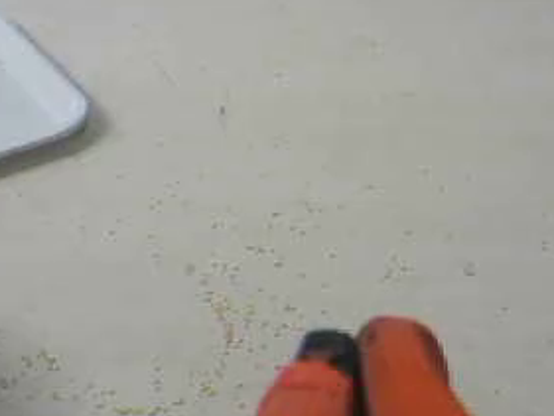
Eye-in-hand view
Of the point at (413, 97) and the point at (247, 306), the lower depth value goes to the point at (247, 306).
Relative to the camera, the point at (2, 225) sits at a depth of 46.9 cm.
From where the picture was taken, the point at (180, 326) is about 40.8 cm away.
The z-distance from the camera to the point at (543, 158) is 49.7 cm.
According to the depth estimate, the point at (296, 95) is 56.0 cm from the camera.
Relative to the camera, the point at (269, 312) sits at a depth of 41.3 cm.
